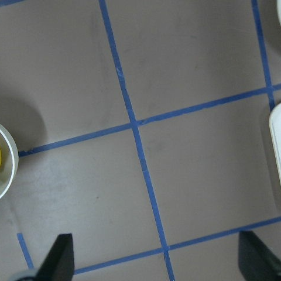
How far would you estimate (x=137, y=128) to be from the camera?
0.47 metres

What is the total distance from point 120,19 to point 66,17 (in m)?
0.08

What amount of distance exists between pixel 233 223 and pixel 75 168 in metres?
0.31

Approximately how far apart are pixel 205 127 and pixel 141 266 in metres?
0.29

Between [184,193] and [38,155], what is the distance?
0.873ft

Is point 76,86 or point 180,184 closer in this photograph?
point 76,86

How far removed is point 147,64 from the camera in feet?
1.47

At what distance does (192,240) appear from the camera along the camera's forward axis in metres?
0.51

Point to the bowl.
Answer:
(7, 176)

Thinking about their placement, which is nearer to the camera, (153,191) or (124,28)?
(124,28)

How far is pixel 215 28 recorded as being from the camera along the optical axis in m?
0.45

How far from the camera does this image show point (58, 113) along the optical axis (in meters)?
0.45

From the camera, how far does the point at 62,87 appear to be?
1.460 ft

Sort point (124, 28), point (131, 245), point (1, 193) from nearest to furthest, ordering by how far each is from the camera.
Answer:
point (1, 193) < point (124, 28) < point (131, 245)

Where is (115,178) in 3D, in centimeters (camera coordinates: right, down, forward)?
(-4.4, 6.7, 47.8)

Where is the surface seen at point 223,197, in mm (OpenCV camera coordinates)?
(151, 104, 498)

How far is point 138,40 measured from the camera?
1.443ft

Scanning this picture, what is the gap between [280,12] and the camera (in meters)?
0.43
